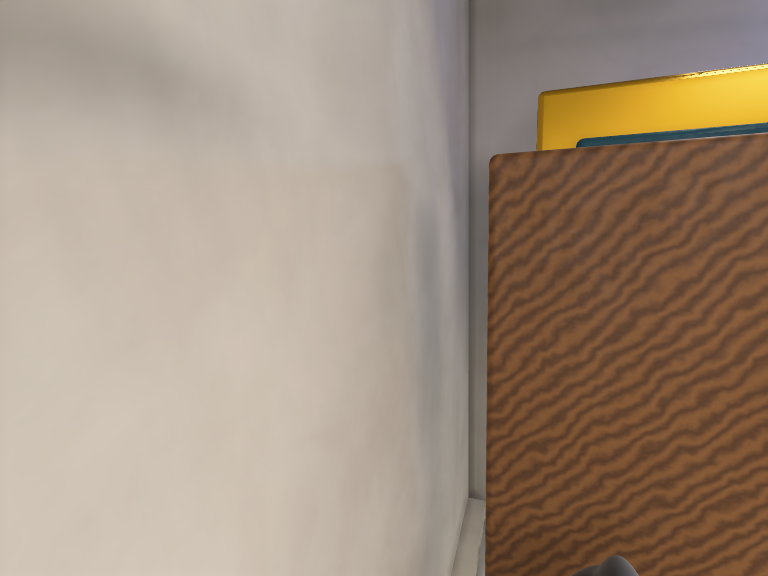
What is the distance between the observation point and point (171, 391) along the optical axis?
0.362m

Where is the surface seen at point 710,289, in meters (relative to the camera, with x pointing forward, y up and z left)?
(0.802, -0.003, -0.641)

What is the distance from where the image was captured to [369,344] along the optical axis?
0.806 meters

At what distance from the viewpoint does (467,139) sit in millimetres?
1896

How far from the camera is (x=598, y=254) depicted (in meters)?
0.857

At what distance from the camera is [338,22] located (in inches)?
25.30

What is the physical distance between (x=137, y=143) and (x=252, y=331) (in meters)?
0.221

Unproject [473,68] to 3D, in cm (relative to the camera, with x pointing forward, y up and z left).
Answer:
(186.0, 100.0, -40.8)

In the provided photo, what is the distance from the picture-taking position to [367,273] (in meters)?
0.786

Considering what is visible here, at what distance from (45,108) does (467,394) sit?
2.097 m

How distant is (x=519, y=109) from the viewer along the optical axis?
72.02 inches

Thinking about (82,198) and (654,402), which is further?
(654,402)

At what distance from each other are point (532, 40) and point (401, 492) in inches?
72.56

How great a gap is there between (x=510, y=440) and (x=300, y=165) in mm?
820

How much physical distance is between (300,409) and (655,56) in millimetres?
1938

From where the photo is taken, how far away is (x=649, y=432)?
891 mm

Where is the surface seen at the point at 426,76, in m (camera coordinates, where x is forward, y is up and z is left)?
(1.162, 0.602, -0.121)

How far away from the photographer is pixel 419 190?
1.126 metres

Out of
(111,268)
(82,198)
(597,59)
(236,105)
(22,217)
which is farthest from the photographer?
(597,59)

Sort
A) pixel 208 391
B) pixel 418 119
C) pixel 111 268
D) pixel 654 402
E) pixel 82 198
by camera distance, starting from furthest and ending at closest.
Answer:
pixel 418 119 → pixel 654 402 → pixel 208 391 → pixel 111 268 → pixel 82 198

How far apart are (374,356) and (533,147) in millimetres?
1445

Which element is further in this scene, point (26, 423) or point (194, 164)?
point (194, 164)

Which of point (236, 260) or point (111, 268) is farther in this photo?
point (236, 260)
